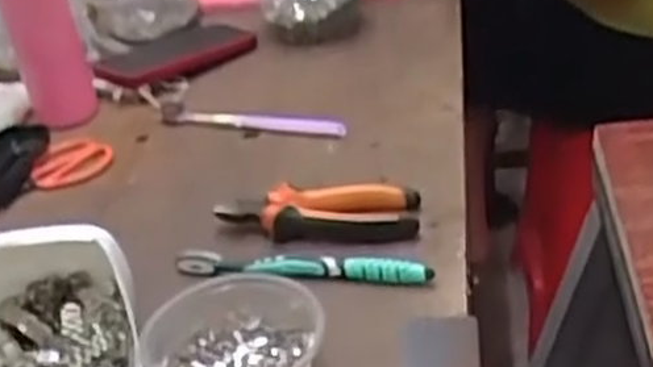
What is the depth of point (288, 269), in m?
0.673
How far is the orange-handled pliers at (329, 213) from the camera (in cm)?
72.5
